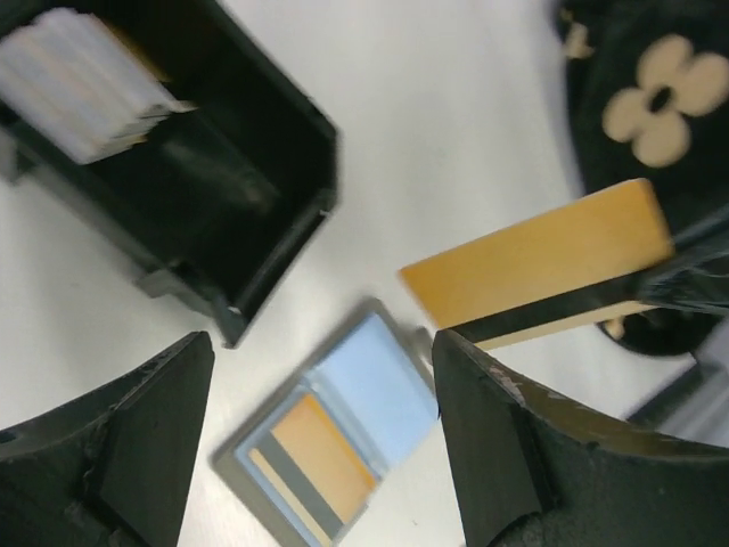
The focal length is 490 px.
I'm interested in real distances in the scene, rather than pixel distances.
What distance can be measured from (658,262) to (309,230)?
0.609ft

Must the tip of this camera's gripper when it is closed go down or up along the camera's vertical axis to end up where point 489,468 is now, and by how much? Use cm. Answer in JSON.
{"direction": "down", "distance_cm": 2.0}

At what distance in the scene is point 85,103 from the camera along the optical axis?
197 mm

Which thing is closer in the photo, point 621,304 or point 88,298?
point 621,304

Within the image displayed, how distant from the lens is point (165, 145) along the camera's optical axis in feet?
0.931

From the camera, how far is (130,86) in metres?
0.209

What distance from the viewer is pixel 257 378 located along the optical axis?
1.002ft

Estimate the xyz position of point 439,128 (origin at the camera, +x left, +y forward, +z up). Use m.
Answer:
(-0.063, 0.427, 0.124)

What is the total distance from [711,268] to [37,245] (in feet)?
0.940

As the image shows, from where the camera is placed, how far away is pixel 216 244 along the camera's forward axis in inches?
11.71

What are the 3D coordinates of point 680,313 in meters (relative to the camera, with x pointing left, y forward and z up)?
(-0.335, 0.547, -0.043)

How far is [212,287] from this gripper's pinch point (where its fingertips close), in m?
0.098

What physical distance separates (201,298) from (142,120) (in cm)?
8.4

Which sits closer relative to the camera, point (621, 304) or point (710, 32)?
point (621, 304)

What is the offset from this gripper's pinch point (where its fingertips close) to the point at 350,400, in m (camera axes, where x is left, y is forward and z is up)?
(-0.003, 0.183, -0.067)

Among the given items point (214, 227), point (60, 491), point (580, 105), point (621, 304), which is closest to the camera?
point (60, 491)

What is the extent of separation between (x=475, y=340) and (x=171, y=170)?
200mm

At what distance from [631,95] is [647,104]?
0.019 m

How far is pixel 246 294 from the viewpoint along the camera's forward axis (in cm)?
25.9

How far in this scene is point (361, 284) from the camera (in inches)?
14.19

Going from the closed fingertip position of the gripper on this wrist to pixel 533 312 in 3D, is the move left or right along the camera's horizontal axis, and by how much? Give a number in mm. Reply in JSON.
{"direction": "right", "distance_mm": 76}

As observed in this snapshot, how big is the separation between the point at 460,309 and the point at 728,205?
90mm

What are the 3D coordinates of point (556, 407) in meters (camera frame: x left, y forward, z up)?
(-0.033, 0.087, -0.023)

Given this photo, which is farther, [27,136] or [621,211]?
[27,136]

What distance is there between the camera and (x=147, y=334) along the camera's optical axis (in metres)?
0.269

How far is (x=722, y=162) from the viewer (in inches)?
17.22

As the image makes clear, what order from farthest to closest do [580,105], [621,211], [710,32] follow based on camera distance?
[580,105], [710,32], [621,211]
